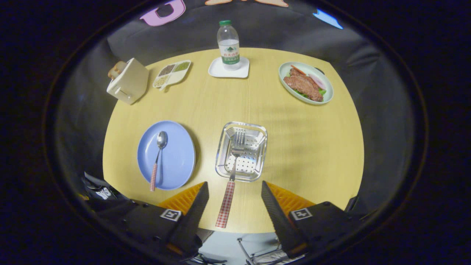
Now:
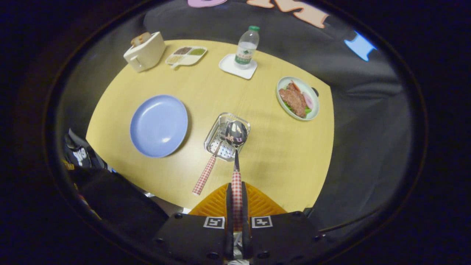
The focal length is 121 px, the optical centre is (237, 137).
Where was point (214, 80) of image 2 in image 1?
[209, 90]
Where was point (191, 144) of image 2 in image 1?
[205, 167]
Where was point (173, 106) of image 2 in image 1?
[173, 131]
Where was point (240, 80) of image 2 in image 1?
[237, 81]
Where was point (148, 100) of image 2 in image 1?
[147, 131]
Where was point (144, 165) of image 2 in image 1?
[165, 198]
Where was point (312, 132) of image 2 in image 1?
[336, 115]
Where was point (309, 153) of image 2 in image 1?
[341, 140]
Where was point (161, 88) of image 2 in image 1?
[157, 114]
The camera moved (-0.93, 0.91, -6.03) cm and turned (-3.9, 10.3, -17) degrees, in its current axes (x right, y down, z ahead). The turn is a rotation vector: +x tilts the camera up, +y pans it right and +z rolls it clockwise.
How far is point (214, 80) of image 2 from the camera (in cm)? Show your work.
Same point in image 1: (209, 90)
Lens distortion: too large to triangulate
Depth ≈ 37.5 cm
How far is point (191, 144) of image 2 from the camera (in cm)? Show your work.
Same point in image 1: (205, 167)
Lens distortion: too large to triangulate
Depth ≈ 33.8 cm
